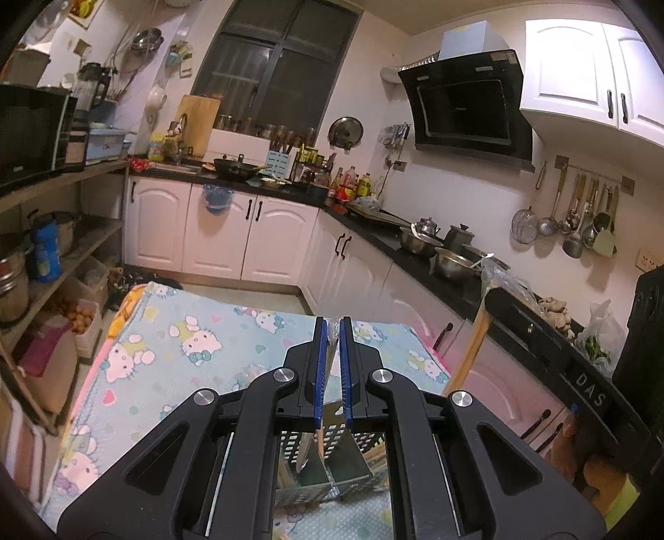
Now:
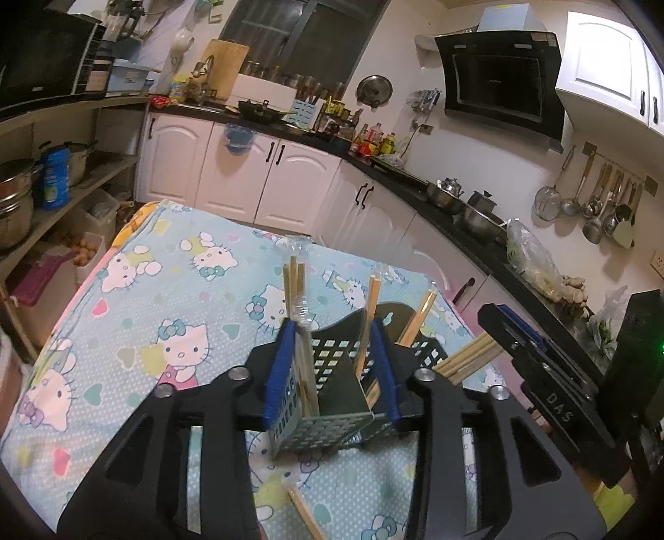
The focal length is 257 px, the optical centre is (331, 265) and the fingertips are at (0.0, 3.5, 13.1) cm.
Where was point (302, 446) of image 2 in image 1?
[288, 502]
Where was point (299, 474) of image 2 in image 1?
[287, 523]
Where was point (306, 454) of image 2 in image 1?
[292, 508]
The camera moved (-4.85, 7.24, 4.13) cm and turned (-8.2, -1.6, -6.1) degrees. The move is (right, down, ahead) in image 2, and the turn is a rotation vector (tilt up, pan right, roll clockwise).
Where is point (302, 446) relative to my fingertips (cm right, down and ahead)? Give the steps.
In image 1: (288, 502)
Lens distortion: too large to triangulate
Depth by eye ≈ 20.0 cm
Right of the camera ≈ -2.8 cm
Down from the camera ≈ 17.5 cm
From the fingertips = (right, down, depth) − fingertips = (-2.8, 17.5, 20.0) − (0.0, 3.5, 13.1) = (-2.8, 14.0, 6.9) cm
Between the fingers? no
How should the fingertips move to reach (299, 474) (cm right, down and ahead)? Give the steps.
In image 1: (287, 523)
Lens distortion: too large to triangulate
Depth by eye ≈ 19.0 cm
Right of the camera ≈ -3.1 cm
Down from the camera ≈ 20.8 cm
From the fingertips = (right, down, depth) − fingertips = (-3.1, 20.8, 19.0) − (0.0, 3.5, 13.1) = (-3.1, 17.3, 5.9) cm
Between the fingers? no
